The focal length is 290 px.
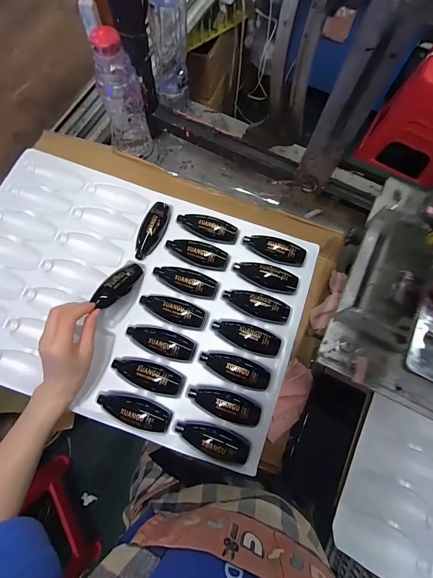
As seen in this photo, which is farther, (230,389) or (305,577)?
(230,389)

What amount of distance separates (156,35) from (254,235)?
1.095 feet

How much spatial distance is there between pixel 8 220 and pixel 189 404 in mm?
421

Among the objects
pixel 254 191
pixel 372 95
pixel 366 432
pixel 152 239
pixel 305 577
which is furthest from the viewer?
pixel 254 191

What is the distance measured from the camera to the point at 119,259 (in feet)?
1.573

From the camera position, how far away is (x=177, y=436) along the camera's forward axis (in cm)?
40.8

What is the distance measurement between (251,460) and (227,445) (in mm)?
43

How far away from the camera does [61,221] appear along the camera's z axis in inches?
19.37

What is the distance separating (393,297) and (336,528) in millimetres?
355

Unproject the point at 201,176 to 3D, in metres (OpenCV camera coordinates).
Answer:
(-0.029, -0.214, 0.562)

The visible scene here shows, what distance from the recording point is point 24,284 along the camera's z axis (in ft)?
1.497

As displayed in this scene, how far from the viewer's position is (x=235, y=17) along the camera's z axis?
1.098 meters

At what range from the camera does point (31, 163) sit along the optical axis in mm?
525

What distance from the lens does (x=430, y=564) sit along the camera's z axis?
369 mm

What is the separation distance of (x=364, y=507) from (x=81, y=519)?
3.738ft

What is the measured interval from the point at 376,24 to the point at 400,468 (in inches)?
20.18

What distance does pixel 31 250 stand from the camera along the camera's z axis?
1.561 ft

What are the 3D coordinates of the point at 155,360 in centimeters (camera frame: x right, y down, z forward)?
(-8.9, 10.5, 43.1)

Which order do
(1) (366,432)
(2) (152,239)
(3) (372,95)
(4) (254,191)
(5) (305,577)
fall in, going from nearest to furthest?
(5) (305,577) → (3) (372,95) → (1) (366,432) → (2) (152,239) → (4) (254,191)

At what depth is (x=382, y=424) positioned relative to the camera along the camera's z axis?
0.409 metres

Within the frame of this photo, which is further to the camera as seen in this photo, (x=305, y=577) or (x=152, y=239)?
(x=152, y=239)

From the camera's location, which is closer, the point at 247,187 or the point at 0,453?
the point at 0,453

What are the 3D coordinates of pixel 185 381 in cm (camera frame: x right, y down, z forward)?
(-4.4, 13.3, 42.6)
